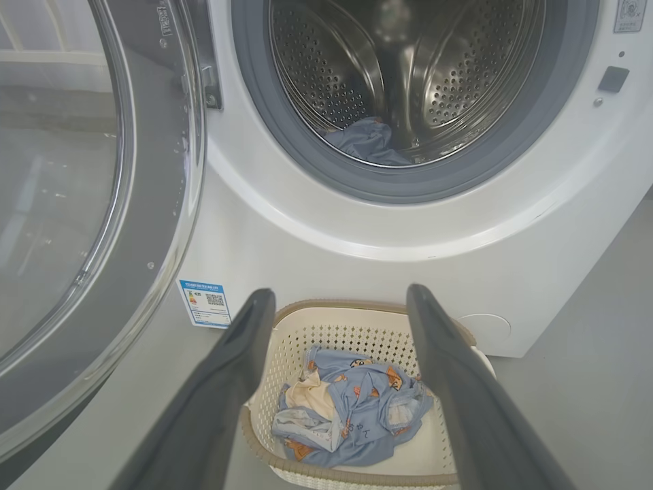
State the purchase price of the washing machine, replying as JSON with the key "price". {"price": "can't tell from the photo"}
What is the depth value of the surface at <266, 401>? (in millimetres) 424 millimeters
Which one is deeper in the image, the surface at <334, 206> or the basket located at <350, 305>? The basket located at <350, 305>
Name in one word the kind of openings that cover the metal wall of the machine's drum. Holes
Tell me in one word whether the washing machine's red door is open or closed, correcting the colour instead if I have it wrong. Grey
What's the camera depth reading for the surface at <283, 401>? (in millimetres) 464 millimeters
